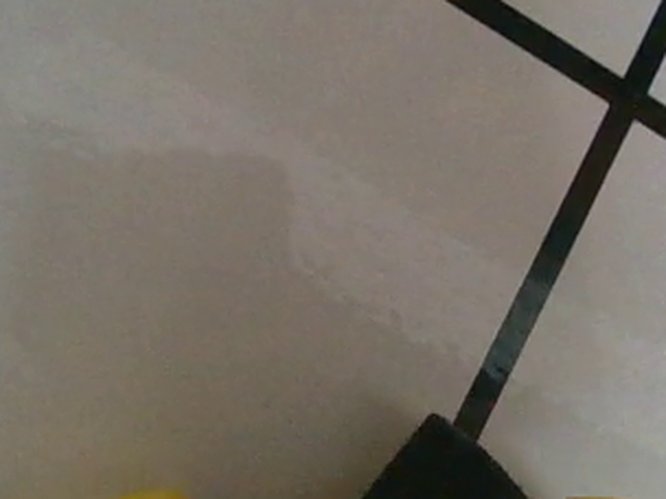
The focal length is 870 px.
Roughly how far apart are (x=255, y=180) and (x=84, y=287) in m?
0.023

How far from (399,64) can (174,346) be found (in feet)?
0.141

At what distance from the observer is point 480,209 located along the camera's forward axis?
0.107m

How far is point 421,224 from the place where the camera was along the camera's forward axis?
106 millimetres

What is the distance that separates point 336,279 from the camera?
0.341 feet

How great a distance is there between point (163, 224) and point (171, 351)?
1.5cm

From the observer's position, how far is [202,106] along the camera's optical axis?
101 millimetres

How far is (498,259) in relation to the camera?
0.108 m

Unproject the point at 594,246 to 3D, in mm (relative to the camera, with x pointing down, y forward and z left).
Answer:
(0, 110, -34)

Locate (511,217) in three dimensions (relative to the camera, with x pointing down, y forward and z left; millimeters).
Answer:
(-4, 108, -22)

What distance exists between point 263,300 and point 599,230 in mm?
44

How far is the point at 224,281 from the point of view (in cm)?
10.1

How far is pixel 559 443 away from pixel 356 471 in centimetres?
2.6

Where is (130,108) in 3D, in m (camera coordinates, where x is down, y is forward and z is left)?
(-0.016, 0.099, 0.023)

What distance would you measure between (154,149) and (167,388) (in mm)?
27

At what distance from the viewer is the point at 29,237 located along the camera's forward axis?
0.097 metres

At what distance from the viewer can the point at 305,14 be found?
103mm

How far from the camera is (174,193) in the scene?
100mm
